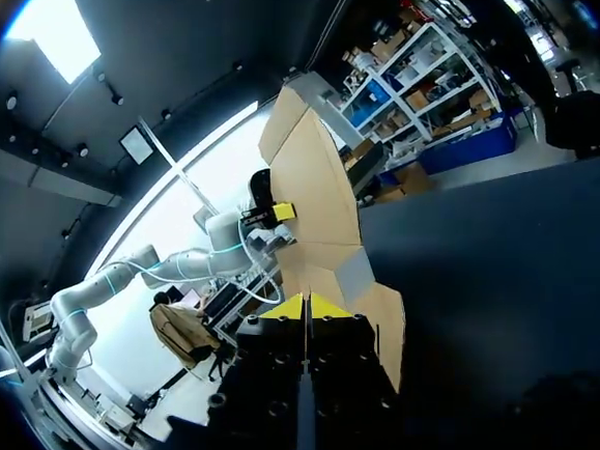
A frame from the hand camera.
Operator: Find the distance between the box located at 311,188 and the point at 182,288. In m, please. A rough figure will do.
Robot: 3.5 meters.
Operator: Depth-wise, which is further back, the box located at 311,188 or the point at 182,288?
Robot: The point at 182,288.
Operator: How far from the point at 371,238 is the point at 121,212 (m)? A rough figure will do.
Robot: 4.0 meters.
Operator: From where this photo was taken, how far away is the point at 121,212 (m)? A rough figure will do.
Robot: 2.8 meters.
